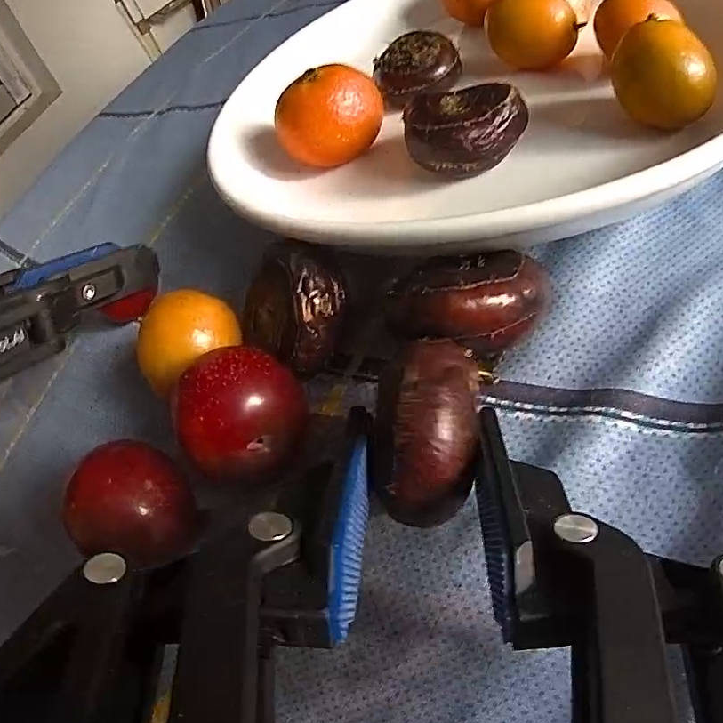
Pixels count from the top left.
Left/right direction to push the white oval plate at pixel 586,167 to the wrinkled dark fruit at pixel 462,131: left.
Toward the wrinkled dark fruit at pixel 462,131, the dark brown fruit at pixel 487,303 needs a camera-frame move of 0.002 m left, 0.056 m up and 0.048 m forward.
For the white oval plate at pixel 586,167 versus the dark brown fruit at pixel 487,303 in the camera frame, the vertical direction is up.
